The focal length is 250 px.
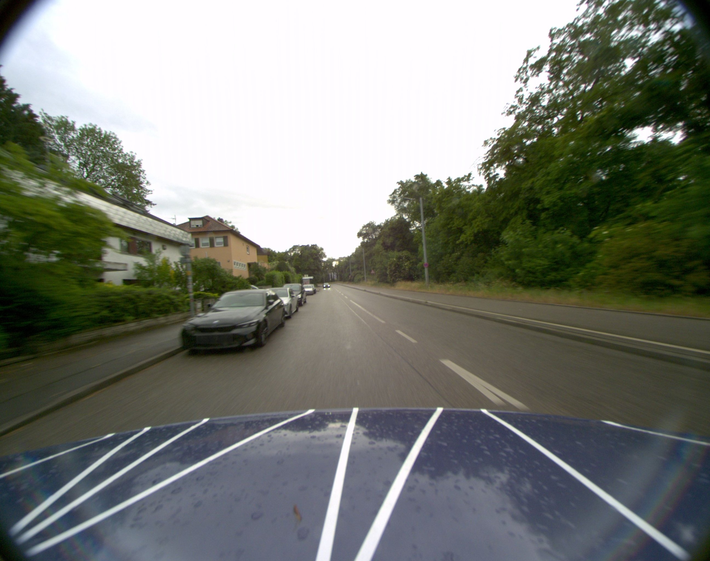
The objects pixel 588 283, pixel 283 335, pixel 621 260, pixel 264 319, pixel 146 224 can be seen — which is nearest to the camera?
pixel 264 319

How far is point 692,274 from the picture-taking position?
7658mm

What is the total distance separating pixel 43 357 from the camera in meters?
5.79

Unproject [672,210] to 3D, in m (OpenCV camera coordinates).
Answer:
(9.70, -2.24, 7.65)

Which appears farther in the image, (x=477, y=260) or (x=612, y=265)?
(x=477, y=260)

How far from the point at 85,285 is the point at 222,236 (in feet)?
78.0

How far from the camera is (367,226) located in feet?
258

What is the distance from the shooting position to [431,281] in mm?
26733

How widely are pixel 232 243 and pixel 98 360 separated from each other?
95.3 feet

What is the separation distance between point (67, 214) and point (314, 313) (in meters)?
9.48

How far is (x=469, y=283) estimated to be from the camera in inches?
774

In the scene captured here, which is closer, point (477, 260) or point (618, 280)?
point (618, 280)

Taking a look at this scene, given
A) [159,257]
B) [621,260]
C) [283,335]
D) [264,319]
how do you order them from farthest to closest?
[159,257] → [621,260] → [283,335] → [264,319]

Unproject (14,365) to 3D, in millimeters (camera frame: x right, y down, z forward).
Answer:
(-7449, 1775, 5426)

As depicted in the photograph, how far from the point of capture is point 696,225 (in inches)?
292

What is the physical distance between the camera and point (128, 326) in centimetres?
827

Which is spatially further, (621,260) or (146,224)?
(146,224)

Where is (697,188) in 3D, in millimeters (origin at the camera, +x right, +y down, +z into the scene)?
(10295, -2845, 7520)

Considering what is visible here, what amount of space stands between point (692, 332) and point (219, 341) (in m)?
10.3

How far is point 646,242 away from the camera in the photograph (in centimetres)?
838

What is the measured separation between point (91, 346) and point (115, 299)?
5.09ft

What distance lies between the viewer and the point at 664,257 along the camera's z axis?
7.55 metres

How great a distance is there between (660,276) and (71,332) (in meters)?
17.1
